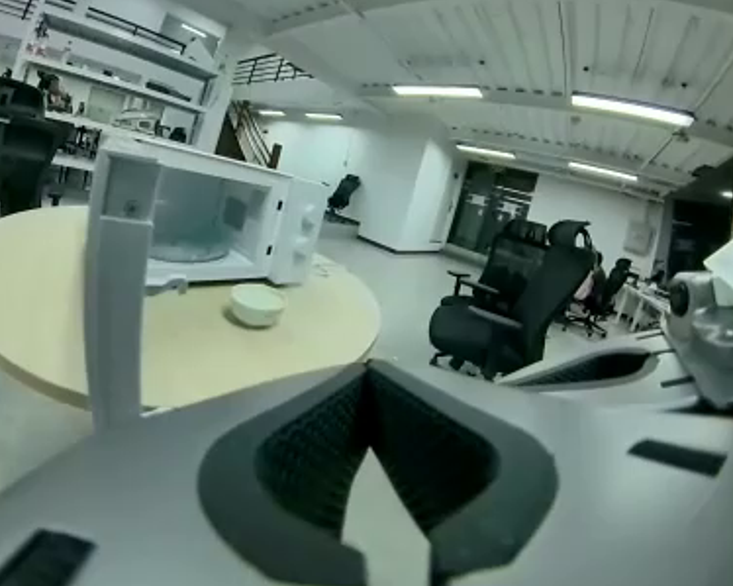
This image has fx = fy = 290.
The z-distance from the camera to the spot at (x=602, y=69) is 6.4 feet.
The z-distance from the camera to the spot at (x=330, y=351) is 1.7 feet.
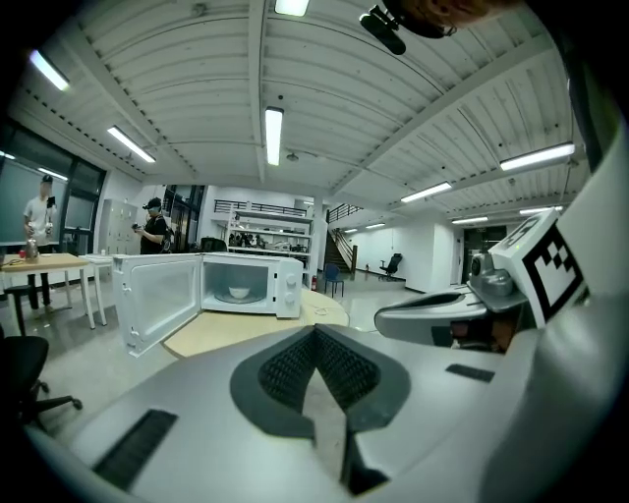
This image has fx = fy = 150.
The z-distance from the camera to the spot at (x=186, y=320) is 1.4 feet.
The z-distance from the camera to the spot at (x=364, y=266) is 17.9 feet.
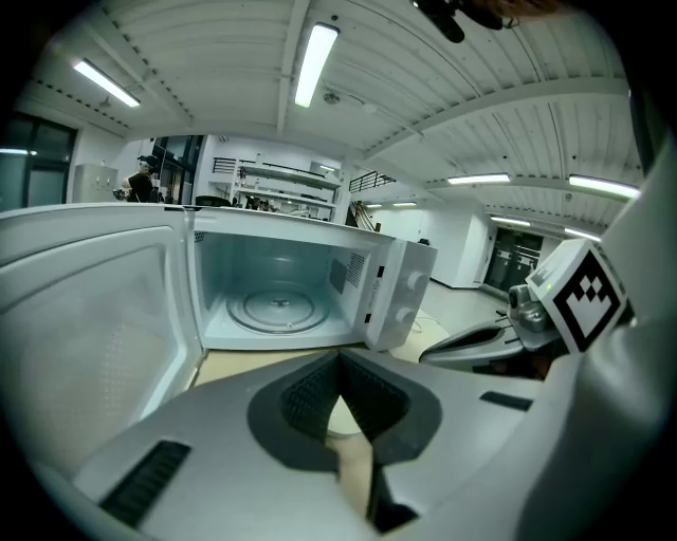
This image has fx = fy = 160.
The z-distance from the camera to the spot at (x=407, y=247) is 0.9 feet.
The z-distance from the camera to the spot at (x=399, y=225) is 18.9 feet.
